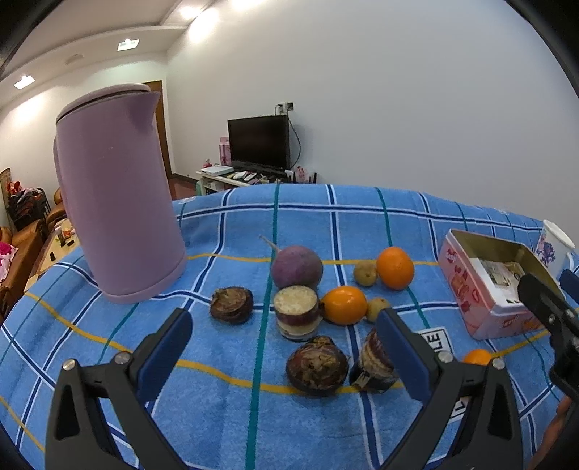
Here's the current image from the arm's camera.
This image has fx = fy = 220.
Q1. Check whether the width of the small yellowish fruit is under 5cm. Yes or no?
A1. yes

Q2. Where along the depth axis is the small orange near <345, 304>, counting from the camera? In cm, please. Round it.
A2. roughly 18cm

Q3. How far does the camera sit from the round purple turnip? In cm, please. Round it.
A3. roughly 20cm

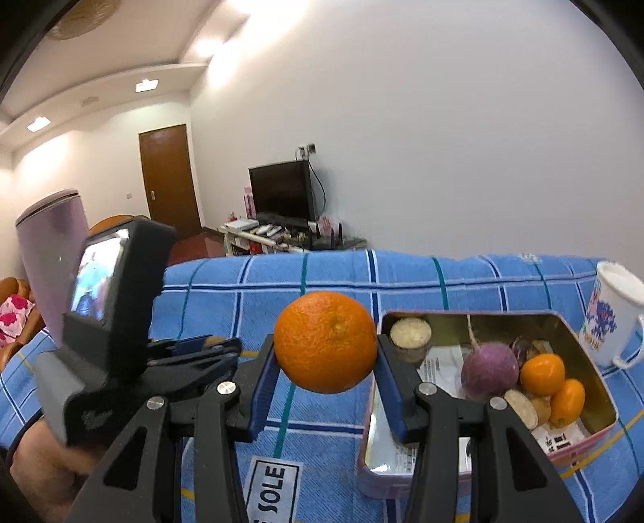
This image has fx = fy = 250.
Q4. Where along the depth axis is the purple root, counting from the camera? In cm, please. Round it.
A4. roughly 14cm

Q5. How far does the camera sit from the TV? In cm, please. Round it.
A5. roughly 183cm

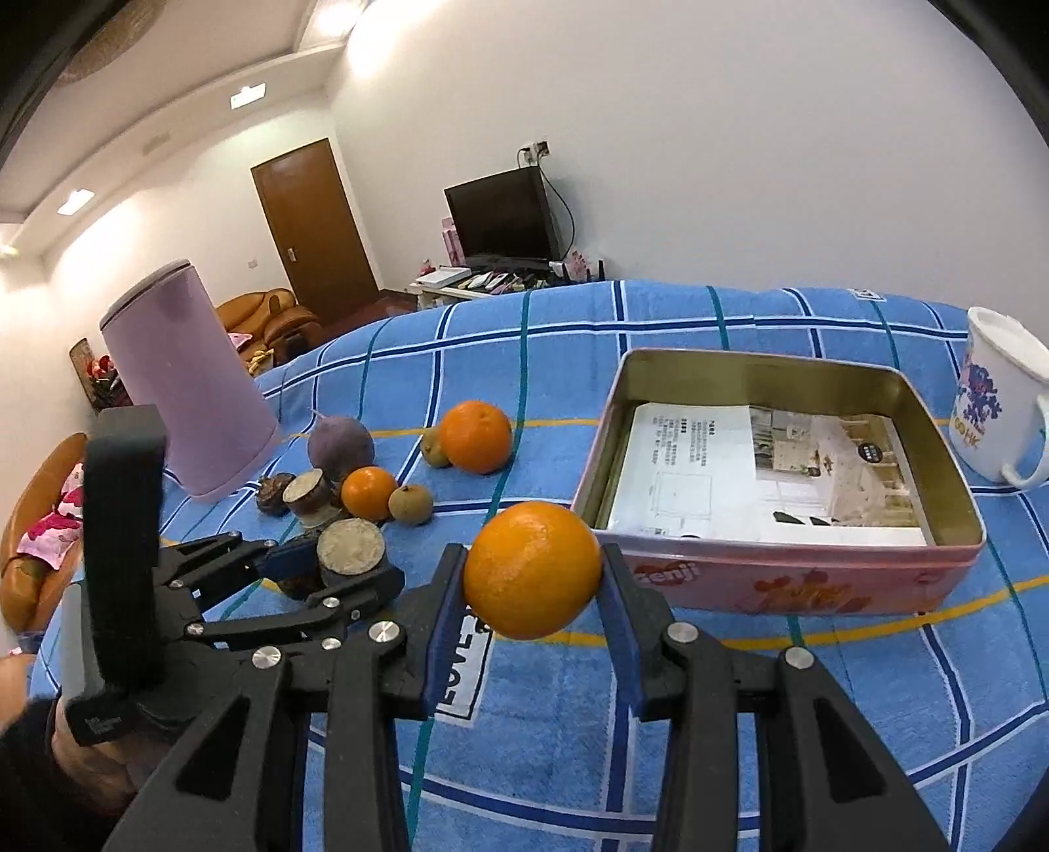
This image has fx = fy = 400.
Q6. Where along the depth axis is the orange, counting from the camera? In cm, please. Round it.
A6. roughly 10cm

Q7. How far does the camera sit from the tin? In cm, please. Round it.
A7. roughly 13cm

